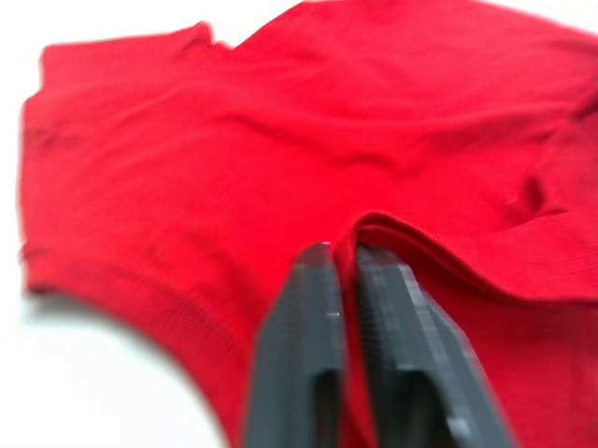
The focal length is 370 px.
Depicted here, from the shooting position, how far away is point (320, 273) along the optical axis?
0.236ft

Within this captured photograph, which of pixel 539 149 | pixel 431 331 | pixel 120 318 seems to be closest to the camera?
pixel 431 331

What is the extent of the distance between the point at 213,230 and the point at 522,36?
0.903 feet

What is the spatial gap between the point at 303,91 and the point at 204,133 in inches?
2.71

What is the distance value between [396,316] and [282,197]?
120 millimetres

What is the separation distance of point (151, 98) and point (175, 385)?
16.9 centimetres

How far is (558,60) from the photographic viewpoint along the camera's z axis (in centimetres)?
25.5

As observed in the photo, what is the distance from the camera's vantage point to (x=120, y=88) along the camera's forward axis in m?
0.229

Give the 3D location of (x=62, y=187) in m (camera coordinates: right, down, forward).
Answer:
(-0.117, -0.018, 0.179)

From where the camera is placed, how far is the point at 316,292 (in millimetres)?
68

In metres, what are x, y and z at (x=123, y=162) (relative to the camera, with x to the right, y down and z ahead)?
(-0.091, -0.031, 0.190)

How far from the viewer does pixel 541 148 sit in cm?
19.9

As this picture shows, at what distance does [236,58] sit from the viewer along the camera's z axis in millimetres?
251

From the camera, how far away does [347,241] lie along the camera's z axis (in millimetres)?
87

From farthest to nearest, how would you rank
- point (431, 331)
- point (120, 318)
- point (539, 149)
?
point (539, 149), point (120, 318), point (431, 331)

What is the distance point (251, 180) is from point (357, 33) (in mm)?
160

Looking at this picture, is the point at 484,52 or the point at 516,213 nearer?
the point at 516,213

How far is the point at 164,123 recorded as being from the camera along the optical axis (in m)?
0.209

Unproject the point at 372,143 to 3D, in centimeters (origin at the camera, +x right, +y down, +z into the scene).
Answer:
(3.9, -4.3, 19.7)

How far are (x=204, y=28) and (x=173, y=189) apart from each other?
0.534ft

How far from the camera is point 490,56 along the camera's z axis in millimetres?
255

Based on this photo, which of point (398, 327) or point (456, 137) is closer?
point (398, 327)

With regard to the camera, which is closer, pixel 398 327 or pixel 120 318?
pixel 398 327
